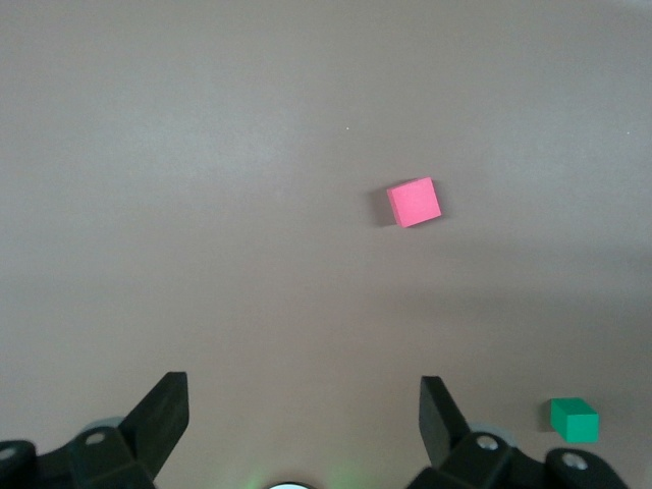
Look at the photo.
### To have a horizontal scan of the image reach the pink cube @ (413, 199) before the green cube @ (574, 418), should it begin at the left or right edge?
Left.

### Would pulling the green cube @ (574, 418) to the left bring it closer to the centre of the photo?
Yes.

